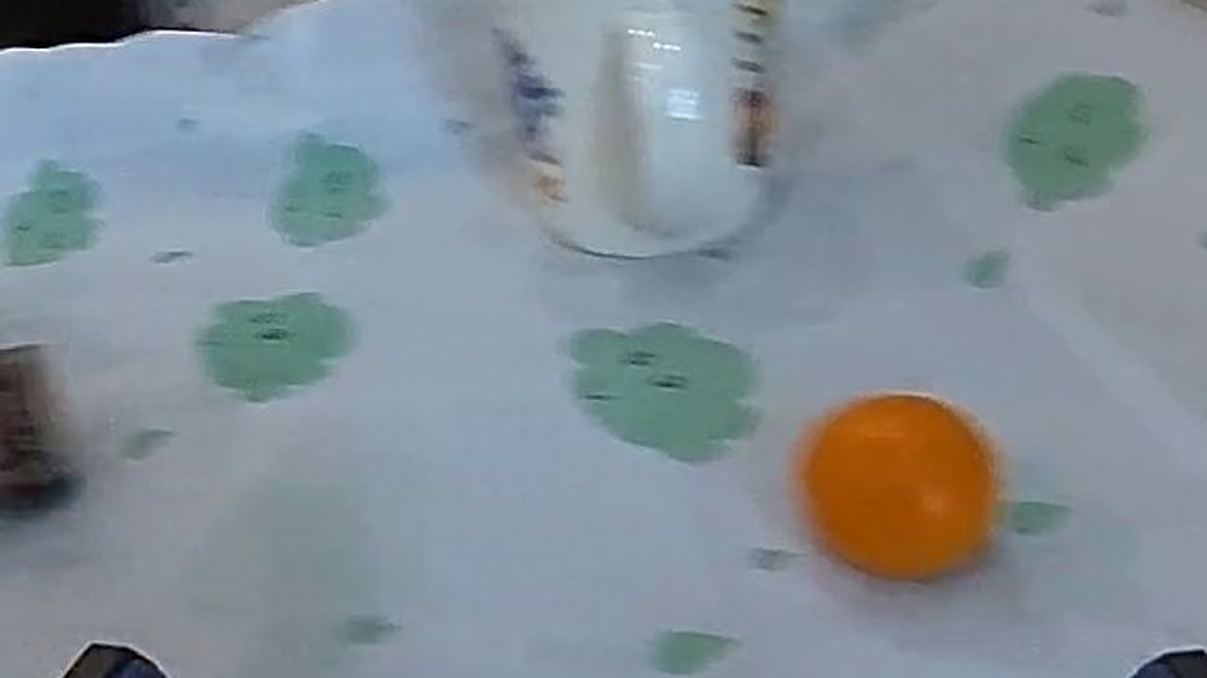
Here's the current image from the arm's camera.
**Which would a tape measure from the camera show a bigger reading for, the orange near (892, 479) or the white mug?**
The white mug.

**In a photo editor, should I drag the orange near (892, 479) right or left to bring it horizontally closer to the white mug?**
Left.

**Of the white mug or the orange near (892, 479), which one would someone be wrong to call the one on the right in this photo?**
The white mug.

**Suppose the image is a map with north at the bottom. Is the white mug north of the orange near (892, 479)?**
No.

